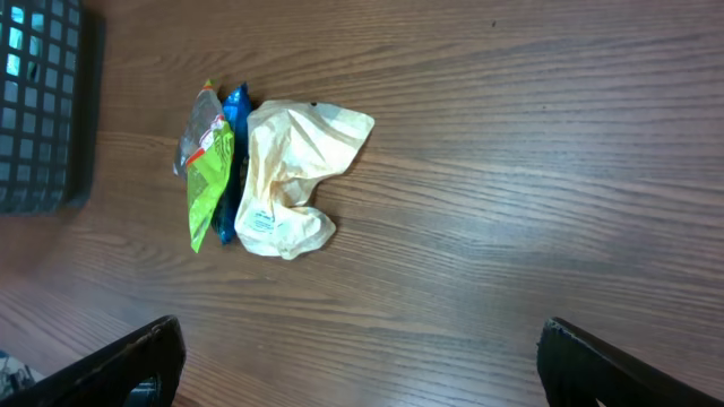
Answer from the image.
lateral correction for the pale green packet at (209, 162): Left.
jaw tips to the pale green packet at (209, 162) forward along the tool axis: 12.5 in.
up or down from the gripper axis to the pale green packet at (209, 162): Down.
